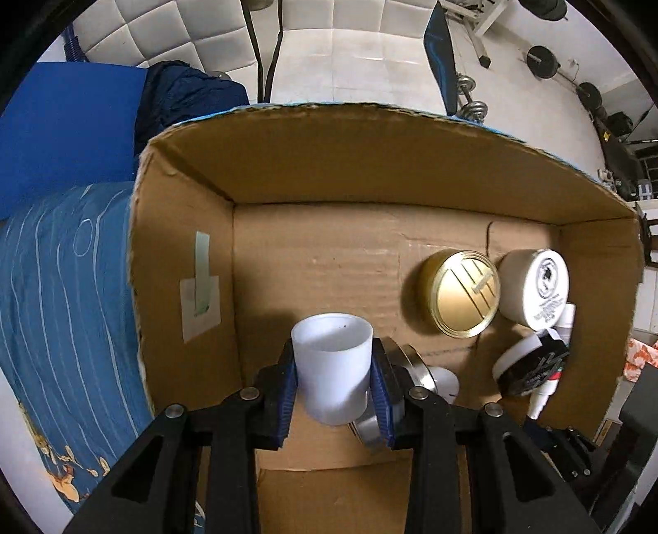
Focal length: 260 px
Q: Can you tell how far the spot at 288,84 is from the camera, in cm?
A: Approximately 47.6 cm.
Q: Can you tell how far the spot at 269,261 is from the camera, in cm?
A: Approximately 17.7 cm.
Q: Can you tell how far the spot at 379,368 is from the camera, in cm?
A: Approximately 9.2 cm.
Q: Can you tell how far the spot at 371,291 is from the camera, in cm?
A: Approximately 18.3 cm.
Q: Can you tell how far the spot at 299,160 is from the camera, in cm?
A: Approximately 10.9 cm.
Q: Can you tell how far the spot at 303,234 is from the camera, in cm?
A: Approximately 17.8 cm.
